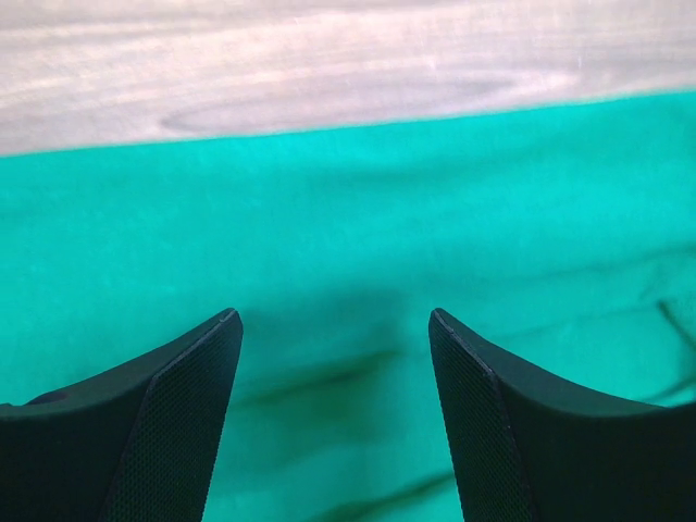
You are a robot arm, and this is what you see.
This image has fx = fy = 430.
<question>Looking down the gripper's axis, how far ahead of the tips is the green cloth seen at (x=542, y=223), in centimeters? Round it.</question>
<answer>Something like 5 cm.</answer>
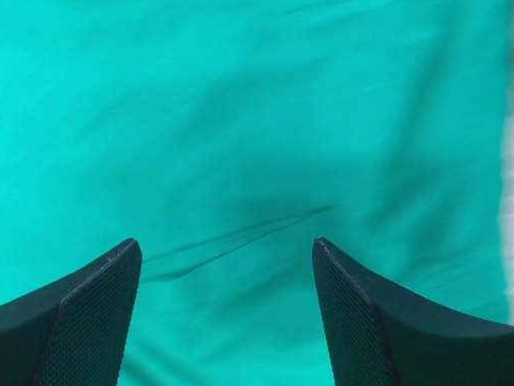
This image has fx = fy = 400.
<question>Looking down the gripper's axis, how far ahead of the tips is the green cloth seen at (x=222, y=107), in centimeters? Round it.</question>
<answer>Something like 8 cm.</answer>
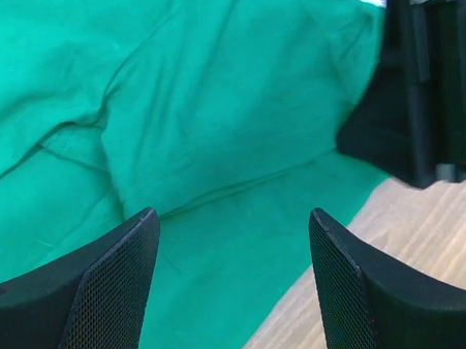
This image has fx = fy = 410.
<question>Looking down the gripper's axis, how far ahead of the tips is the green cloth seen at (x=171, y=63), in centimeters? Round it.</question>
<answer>Something like 11 cm.</answer>
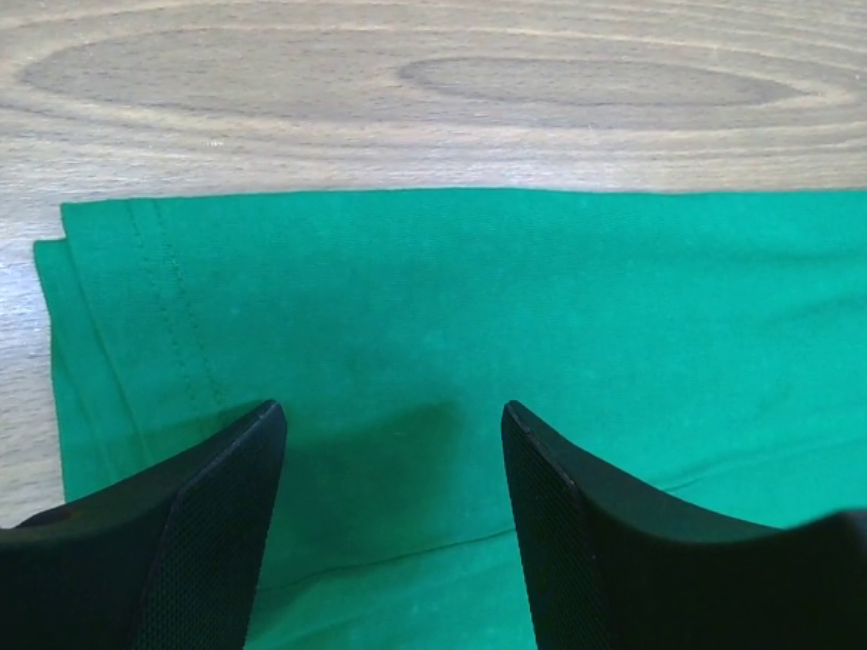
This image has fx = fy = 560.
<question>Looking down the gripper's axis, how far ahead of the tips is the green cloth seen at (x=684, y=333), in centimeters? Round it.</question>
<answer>Something like 4 cm.</answer>
